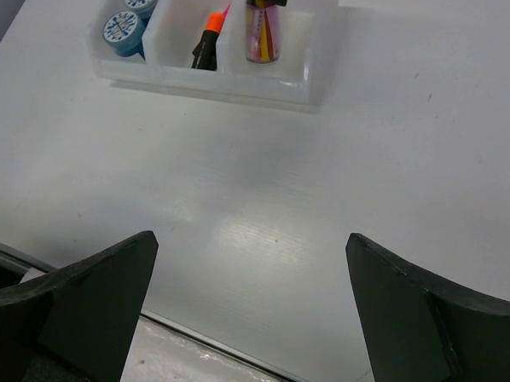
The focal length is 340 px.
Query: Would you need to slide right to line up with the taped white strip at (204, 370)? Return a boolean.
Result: false
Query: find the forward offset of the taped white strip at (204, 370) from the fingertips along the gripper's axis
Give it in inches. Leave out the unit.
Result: 0.5
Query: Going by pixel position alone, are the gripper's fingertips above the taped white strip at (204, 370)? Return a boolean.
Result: true
